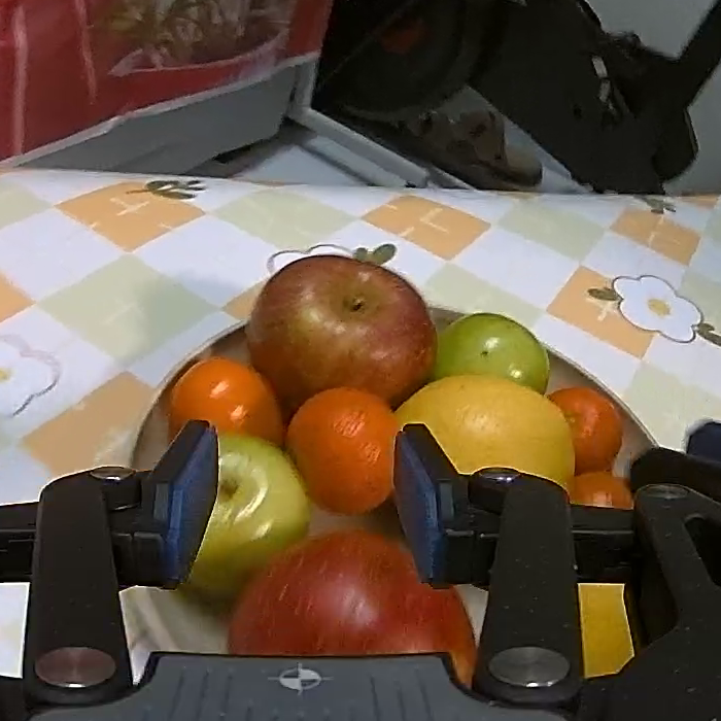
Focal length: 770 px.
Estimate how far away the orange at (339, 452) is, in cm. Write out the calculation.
True size ≈ 3.8 cm
Endpoints: (334, 513), (346, 388)
Size in the image = √((346 - 334)² + (513 - 388)²) = 126 px
Depth = focal length × true size / size in the image = 770 × 3.8 / 126 = 23.2 cm
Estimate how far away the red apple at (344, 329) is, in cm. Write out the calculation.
True size ≈ 6.5 cm
Endpoints: (245, 337), (434, 322)
Size in the image = √((434 - 245)² + (337 - 322)²) = 190 px
Depth = focal length × true size / size in the image = 770 × 6.5 / 190 = 26.3 cm
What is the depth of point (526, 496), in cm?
9.8
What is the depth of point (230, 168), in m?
1.342
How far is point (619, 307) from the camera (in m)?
0.385
